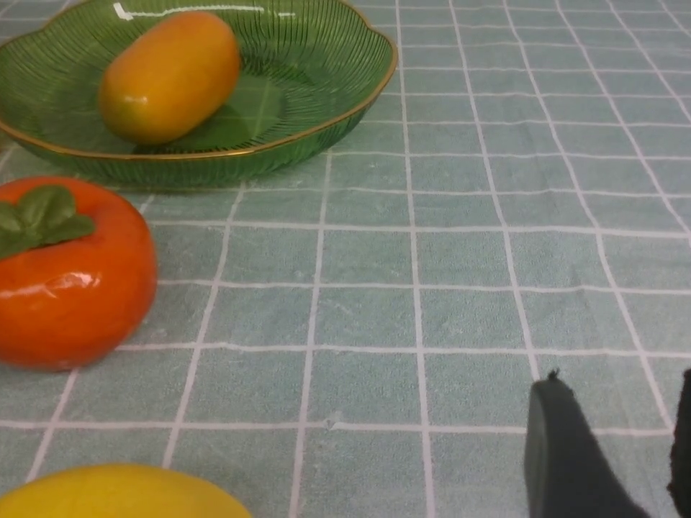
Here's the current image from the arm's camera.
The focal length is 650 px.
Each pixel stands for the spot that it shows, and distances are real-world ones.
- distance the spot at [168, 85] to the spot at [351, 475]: 236 mm.
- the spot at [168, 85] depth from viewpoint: 363 mm.
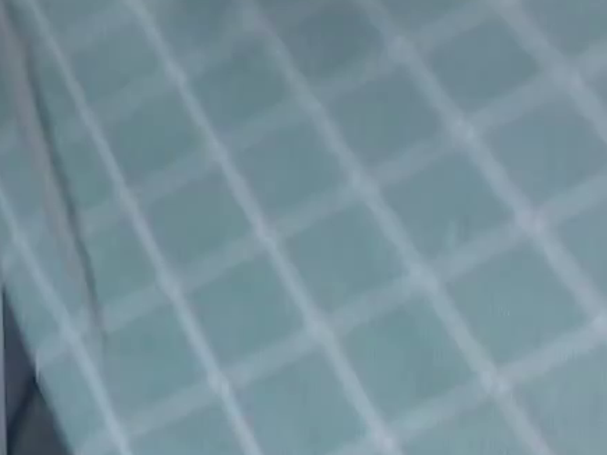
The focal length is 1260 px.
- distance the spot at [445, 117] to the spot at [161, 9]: 151 mm.
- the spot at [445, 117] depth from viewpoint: 477 mm.
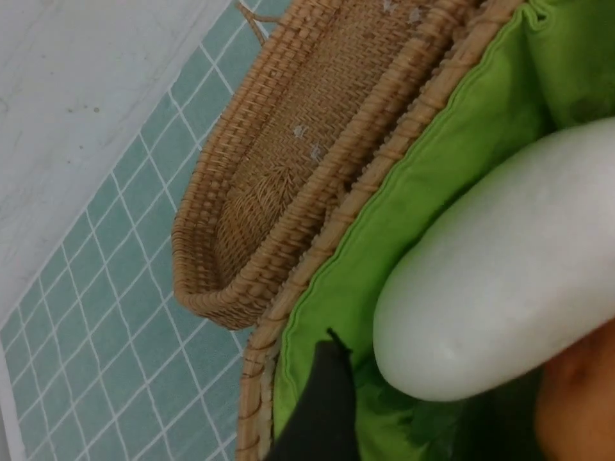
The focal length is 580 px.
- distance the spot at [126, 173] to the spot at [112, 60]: 95 mm.
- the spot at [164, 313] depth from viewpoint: 430 mm.
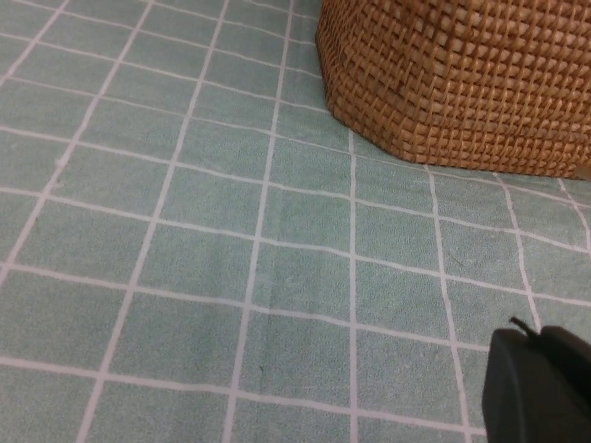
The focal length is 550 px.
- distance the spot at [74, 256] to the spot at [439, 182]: 199 mm.
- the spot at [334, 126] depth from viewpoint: 338 mm.
